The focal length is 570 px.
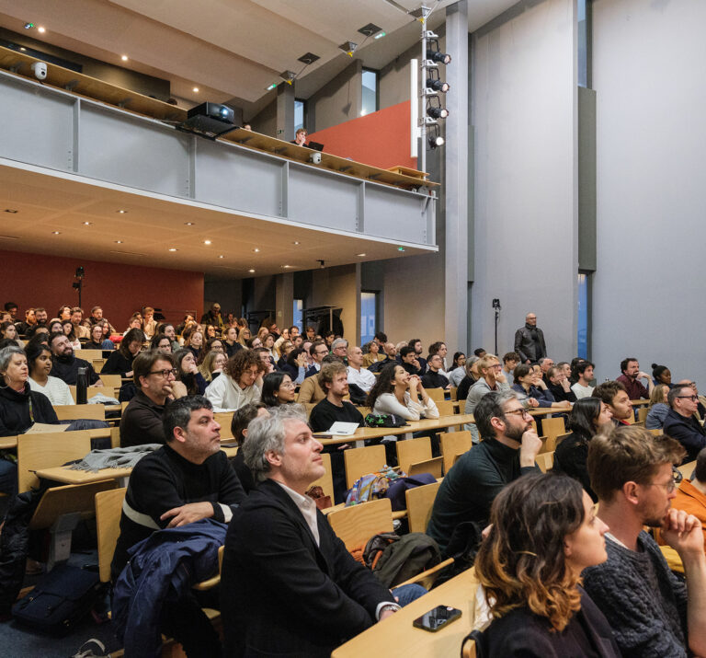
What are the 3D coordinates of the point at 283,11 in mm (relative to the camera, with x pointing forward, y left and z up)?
(9844, 1196, 5465)

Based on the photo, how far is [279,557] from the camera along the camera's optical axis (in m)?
1.65

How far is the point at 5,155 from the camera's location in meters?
5.89

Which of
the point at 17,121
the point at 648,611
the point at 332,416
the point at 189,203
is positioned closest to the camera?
the point at 648,611

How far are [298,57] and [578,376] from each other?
8.44m

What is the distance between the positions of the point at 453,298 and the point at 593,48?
5.47 metres

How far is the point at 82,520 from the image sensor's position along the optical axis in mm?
3258

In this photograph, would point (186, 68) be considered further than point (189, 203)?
Yes

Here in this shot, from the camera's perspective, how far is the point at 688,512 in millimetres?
2180

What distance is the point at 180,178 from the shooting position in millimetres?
7430

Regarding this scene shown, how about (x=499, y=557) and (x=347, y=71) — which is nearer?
(x=499, y=557)

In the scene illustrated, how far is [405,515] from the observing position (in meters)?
3.03

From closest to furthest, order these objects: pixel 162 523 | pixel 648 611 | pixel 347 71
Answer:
pixel 648 611 → pixel 162 523 → pixel 347 71

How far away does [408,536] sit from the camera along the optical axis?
2.40m

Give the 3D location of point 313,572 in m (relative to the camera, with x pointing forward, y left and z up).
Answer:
(1.67, 0.12, -0.71)

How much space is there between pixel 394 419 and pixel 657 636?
317 centimetres

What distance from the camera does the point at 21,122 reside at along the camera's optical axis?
6.05 meters

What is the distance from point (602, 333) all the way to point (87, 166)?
9.08m

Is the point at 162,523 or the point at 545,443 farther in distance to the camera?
the point at 545,443

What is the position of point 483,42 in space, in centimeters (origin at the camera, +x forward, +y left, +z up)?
(1206, -277, 604)

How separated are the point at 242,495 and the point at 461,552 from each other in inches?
40.3

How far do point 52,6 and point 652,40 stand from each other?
407 inches

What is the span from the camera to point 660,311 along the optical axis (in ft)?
32.5
